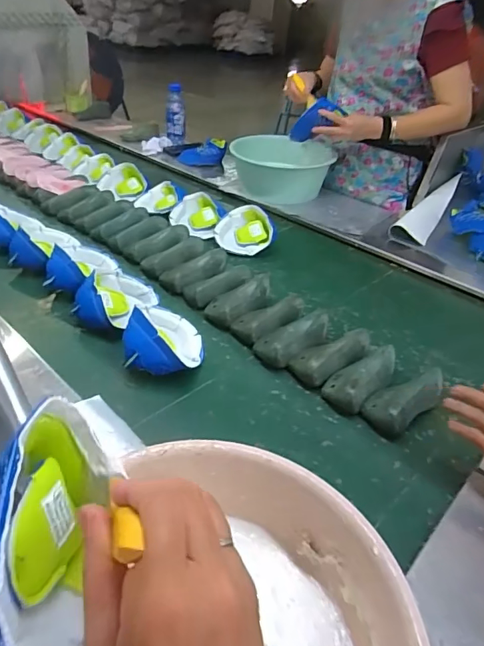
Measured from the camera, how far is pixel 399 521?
60.5cm

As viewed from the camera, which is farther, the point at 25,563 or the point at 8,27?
the point at 8,27

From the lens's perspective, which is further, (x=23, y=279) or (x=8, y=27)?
(x=8, y=27)

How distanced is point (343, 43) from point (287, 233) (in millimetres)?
623

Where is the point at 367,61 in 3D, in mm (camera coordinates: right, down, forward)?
(348, -727, 1284)

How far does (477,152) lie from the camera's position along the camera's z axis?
4.983 ft

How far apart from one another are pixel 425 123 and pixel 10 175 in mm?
1200

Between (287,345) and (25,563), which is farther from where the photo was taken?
(287,345)

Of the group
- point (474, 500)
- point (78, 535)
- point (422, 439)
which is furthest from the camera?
point (422, 439)

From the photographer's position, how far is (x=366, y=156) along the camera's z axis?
141.6 centimetres

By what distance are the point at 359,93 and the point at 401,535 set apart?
1187 millimetres

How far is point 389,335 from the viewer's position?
927mm

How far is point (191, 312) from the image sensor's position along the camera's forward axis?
0.932m

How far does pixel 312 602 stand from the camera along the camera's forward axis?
449mm

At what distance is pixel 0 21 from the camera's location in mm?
1758

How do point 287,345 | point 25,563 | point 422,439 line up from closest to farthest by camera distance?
point 25,563 < point 422,439 < point 287,345

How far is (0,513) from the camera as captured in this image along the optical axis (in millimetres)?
220

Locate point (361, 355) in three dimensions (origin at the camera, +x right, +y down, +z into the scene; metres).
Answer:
(0.202, 0.054, 0.820)

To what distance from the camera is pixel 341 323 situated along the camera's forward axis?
0.947 m

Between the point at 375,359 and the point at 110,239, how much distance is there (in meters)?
0.673

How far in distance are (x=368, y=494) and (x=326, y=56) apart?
1388mm

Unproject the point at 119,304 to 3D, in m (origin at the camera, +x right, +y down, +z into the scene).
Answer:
(-0.231, -0.036, 0.881)

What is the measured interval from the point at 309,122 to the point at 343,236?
35.7 centimetres
